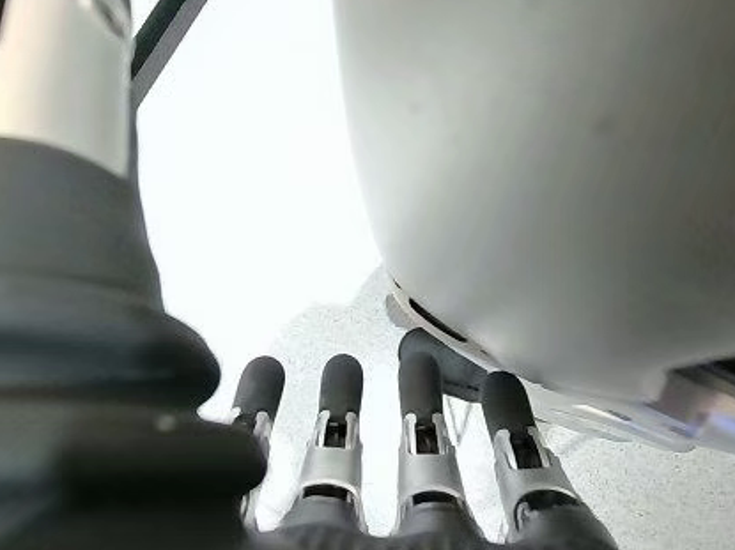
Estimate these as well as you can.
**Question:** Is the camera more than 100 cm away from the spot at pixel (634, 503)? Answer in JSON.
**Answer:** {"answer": false}

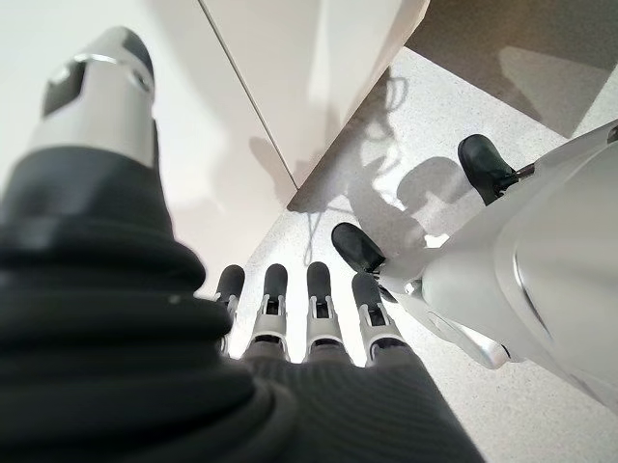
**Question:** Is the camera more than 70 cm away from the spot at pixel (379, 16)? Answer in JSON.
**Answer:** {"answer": false}

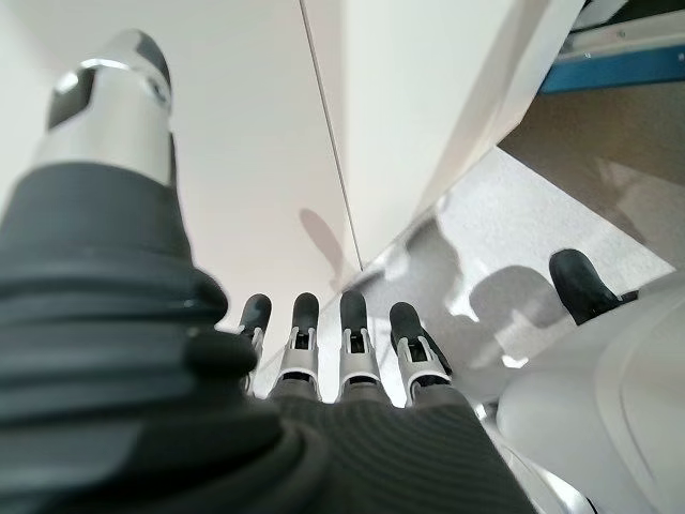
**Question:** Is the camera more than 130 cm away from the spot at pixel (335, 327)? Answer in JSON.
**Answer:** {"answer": false}

